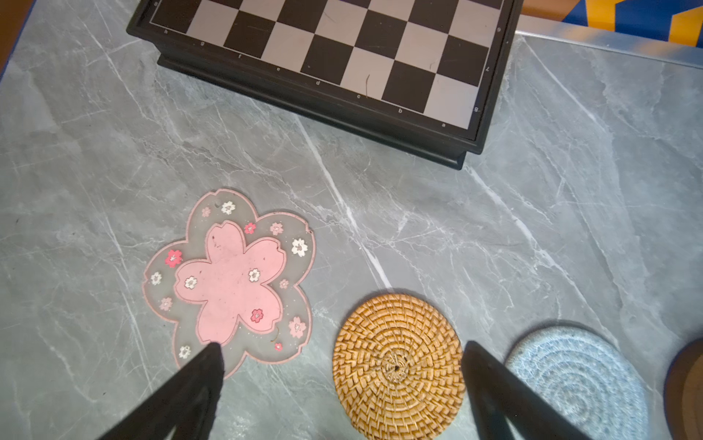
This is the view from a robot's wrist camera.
Which direction, left or right, aligns the end effector with the flower coaster at <223, 278>? Reply in plain English.
With the gripper as reference, the flower coaster at <223, 278> sits to the left.

How far are the pincers' tips from the chequered board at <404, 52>? Reply in plain English.
The Euclidean distance from the gripper fingertips to the chequered board is 21.5 centimetres.

How much does the wrist need to advance for the fingertips to be even with the pink flower at <296, 326>? Reply in plain English.
The fingertips would draw even with the pink flower at <296, 326> after a forward move of 8.6 centimetres.

What is the fingertip distance to the rattan round at <396, 359>? Reply in plain English.
The rattan round at <396, 359> is located 12.9 centimetres from the end effector's fingertips.

